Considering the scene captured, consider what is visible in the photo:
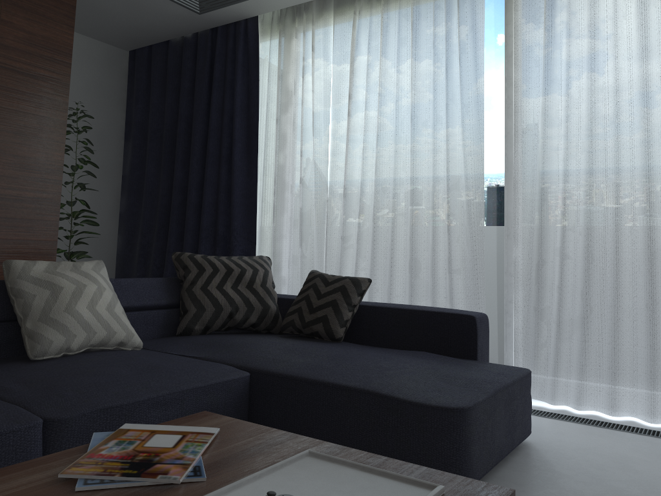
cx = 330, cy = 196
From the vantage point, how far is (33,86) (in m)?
3.44

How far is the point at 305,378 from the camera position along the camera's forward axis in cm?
211

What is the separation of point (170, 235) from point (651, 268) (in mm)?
3413

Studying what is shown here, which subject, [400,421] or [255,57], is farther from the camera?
[255,57]

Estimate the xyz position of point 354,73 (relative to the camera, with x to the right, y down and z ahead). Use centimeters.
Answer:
(16, -83, 386)

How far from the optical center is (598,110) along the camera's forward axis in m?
2.96

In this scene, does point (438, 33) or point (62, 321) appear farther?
point (438, 33)

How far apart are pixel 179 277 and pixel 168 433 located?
1.92 metres

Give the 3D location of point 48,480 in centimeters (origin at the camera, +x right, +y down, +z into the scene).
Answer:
(-50, 50, 101)

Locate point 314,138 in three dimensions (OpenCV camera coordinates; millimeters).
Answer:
(-117, -415, 4039)

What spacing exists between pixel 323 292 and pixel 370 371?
2.77 feet

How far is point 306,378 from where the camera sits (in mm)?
2110

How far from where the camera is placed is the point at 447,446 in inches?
70.5

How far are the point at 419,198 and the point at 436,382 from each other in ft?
5.25

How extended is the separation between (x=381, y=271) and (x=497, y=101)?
1.27 meters

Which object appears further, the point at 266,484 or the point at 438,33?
the point at 438,33

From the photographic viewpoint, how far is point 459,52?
137 inches

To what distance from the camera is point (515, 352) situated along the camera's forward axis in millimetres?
3091

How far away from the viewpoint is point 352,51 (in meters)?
3.89

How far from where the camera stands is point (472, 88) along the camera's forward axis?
11.3ft

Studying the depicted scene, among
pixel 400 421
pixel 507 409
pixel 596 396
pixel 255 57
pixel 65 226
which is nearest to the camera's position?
pixel 400 421

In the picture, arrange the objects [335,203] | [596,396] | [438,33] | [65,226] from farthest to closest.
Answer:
[65,226], [335,203], [438,33], [596,396]

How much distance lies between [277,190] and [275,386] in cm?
214
